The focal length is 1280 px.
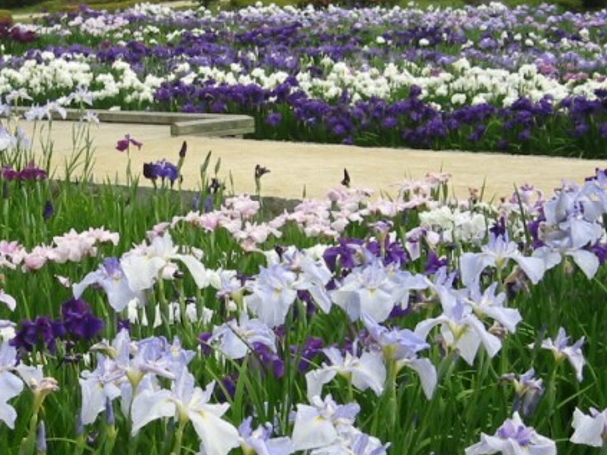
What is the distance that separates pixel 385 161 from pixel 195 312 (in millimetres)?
5205

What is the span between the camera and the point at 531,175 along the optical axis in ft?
25.2

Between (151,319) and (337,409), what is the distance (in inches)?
46.7

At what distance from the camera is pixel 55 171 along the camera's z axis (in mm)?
6981

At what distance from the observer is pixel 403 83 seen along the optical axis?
1162 centimetres

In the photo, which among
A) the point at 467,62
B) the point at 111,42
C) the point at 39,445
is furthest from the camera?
the point at 111,42

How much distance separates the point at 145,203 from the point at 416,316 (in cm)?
279

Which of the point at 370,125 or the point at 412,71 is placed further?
the point at 412,71

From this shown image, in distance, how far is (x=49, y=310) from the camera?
12.0ft

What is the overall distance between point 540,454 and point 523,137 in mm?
7546

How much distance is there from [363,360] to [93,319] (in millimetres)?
764

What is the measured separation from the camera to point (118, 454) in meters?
2.48

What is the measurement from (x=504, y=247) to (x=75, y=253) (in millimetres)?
1129

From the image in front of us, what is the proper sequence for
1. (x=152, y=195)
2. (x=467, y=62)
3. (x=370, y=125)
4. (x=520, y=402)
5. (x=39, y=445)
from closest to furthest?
(x=39, y=445), (x=520, y=402), (x=152, y=195), (x=370, y=125), (x=467, y=62)

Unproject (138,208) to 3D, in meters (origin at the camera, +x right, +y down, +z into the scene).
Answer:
(-0.72, -0.08, 5.54)

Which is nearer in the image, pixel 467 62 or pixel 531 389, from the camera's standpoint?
pixel 531 389

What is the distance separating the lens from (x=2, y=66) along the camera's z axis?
1310 cm

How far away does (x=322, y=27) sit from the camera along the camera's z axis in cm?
1900

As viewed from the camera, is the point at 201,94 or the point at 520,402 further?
the point at 201,94

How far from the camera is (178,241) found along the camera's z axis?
14.5ft

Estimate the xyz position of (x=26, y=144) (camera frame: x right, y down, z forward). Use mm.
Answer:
(-1342, -404, 6140)

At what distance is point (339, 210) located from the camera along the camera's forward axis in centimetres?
516

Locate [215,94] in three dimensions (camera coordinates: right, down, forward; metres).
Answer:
(-0.76, -1.16, 11.09)
